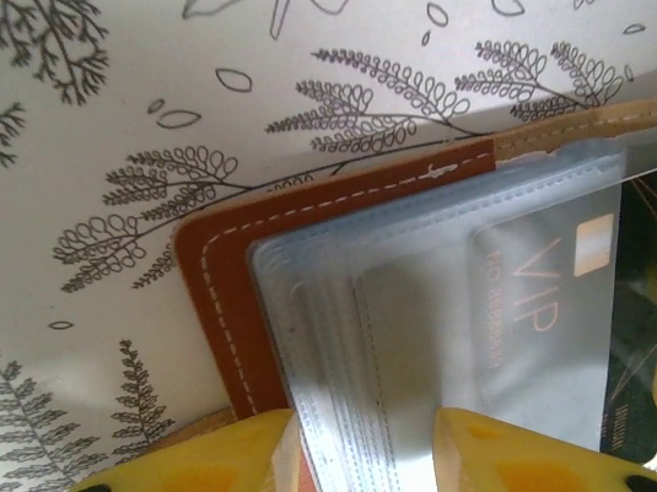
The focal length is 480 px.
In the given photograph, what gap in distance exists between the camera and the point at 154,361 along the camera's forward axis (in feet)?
0.290

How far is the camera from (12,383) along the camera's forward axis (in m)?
0.083

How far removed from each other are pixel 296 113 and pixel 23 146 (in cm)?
3.9

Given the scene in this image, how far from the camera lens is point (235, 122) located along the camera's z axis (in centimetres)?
7.6

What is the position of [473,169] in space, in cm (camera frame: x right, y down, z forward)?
(2.6, -1.3, 8.4)

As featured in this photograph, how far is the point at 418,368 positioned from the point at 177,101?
6.1cm

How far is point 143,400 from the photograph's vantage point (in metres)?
0.091

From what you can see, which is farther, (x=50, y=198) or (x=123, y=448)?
(x=123, y=448)

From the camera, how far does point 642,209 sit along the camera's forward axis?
0.289 ft

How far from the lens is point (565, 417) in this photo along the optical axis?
103mm

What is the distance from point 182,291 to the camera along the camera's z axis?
3.33 inches

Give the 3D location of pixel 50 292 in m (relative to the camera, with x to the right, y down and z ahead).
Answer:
(-0.044, 0.008, 0.079)

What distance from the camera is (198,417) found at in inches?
3.77

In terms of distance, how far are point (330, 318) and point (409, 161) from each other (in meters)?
0.030

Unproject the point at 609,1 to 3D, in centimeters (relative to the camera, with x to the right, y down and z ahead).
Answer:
(5.2, -4.5, 8.5)

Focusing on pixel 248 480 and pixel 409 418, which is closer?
pixel 248 480

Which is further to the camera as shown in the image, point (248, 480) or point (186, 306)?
point (186, 306)

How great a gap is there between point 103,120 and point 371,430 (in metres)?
0.070

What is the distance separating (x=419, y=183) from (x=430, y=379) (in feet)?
0.121

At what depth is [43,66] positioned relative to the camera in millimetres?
67
